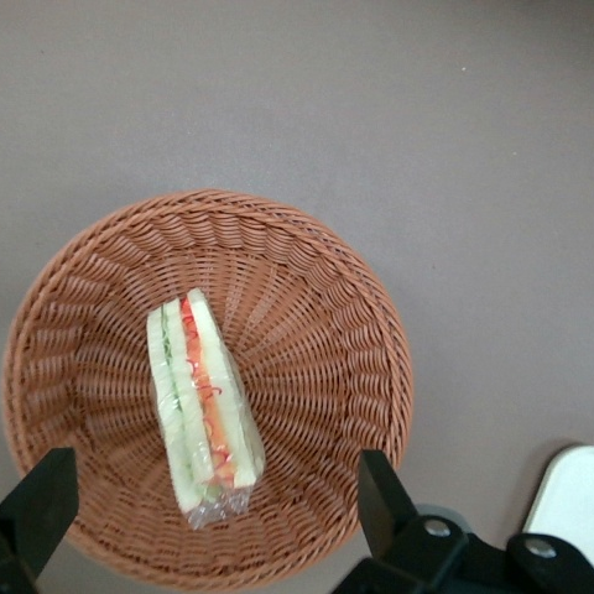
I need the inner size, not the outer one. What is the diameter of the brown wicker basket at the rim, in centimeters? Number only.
27.3
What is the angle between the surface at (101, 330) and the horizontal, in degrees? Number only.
4
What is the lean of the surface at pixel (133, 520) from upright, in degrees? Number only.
35
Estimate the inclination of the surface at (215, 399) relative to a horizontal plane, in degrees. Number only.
44
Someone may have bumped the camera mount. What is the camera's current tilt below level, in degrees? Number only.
83
